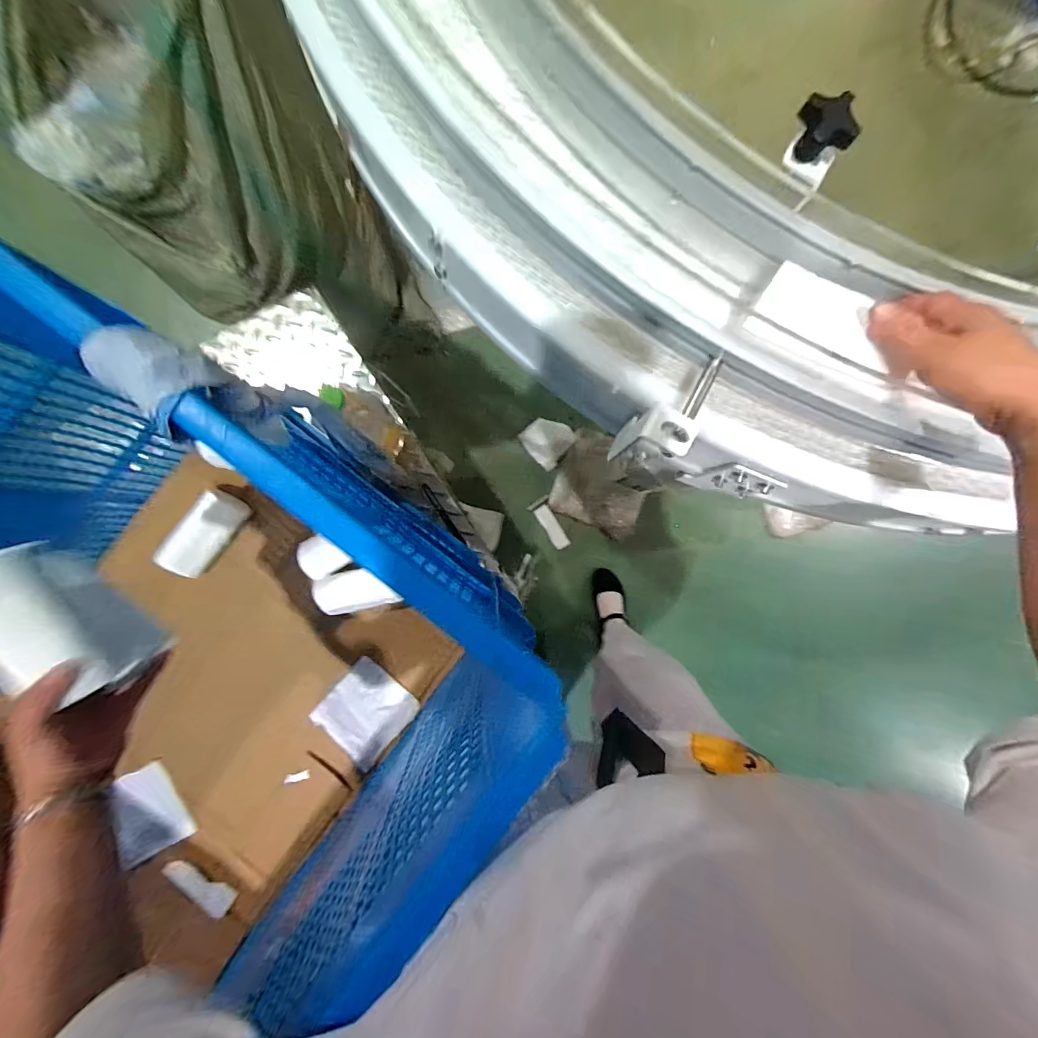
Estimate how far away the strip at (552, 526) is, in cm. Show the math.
Edges: (538, 506), (565, 548)
True size ≈ 13.7 cm
Size in the image = √((565 - 538)² + (548 - 506)²) = 50 px
Focal length ≈ 450 px
Depth = focal length × true size / size in the image = 450 × 13.7 / 50 = 123.3 cm
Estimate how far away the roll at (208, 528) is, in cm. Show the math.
Edges: (235, 496), (171, 573)
True size ≈ 14.8 cm
Size in the image = √((235 - 171)² + (573 - 496)²) = 100 px
Depth = focal length × true size / size in the image = 450 × 14.8 / 100 = 66.6 cm
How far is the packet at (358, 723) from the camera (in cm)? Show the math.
Edges: (395, 680), (336, 745)
True size ≈ 13.9 cm
Size in the image = √((395 - 336)² + (745 - 680)²) = 88 px
Depth = focal length × true size / size in the image = 450 × 13.9 / 88 = 71.1 cm
